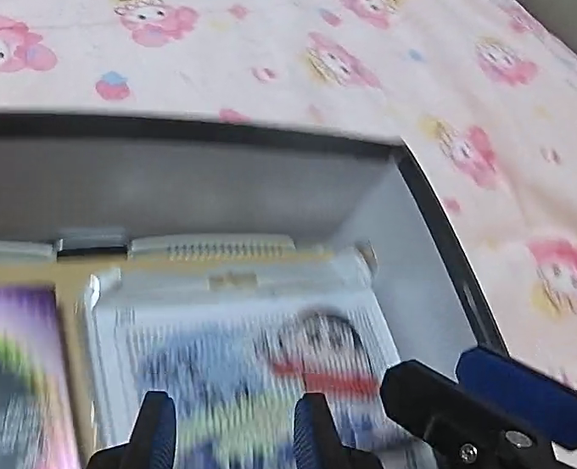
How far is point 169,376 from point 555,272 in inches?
14.71

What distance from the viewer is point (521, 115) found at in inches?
20.55

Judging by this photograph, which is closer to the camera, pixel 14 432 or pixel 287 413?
pixel 14 432

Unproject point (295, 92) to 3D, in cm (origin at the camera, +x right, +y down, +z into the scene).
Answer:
(0.8, -12.6, 45.1)

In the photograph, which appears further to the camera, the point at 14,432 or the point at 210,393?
the point at 210,393

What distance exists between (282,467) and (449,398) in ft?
0.408

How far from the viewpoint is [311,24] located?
0.540 meters

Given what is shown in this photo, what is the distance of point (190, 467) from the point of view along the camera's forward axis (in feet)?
0.674

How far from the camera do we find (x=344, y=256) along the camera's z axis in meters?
0.332

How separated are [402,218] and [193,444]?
17.2cm

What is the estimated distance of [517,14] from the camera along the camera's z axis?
67.0cm

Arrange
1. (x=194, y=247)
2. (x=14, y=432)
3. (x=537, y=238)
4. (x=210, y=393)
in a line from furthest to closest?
(x=537, y=238)
(x=194, y=247)
(x=210, y=393)
(x=14, y=432)

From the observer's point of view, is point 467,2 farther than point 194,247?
Yes

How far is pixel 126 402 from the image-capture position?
210mm

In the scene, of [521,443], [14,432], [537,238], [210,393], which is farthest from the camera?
[537,238]

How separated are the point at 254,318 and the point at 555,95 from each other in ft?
1.563

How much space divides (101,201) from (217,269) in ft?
0.242

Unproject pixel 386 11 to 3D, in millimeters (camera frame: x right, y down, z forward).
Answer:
(127, -280, 606)

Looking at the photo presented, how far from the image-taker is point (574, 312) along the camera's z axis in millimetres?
413

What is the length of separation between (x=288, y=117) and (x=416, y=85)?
19.5 cm

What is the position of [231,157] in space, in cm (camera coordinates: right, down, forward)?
(-2.8, -3.9, 25.7)

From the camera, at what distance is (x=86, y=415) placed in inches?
7.81

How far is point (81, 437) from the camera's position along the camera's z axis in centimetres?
19.1
